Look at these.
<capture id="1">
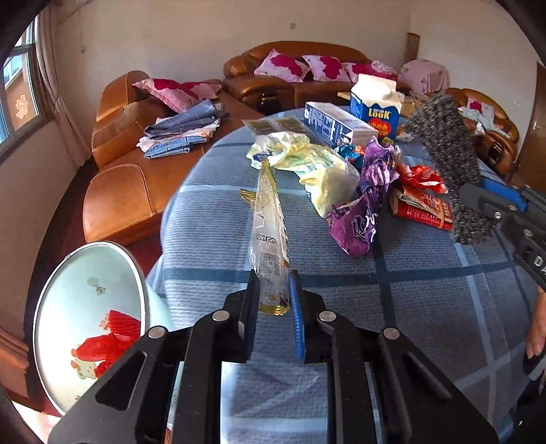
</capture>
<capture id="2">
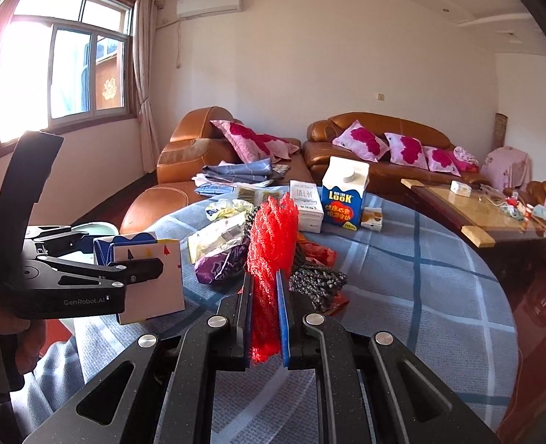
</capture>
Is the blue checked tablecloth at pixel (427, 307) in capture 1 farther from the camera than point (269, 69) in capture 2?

Nope.

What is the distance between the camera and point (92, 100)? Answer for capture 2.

About 1360 millimetres.

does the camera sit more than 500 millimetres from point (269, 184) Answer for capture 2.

Yep.

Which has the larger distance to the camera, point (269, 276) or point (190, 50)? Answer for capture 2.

Point (190, 50).

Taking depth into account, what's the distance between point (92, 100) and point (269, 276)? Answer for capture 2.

About 2365 millimetres.

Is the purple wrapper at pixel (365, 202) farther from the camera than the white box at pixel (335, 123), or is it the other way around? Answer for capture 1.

The white box.

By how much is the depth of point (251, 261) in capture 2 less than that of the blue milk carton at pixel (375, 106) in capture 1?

125 millimetres.

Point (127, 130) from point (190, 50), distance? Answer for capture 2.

About 1225 millimetres.

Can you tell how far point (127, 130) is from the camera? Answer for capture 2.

About 1966 millimetres.

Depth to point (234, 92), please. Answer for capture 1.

About 1536 millimetres.

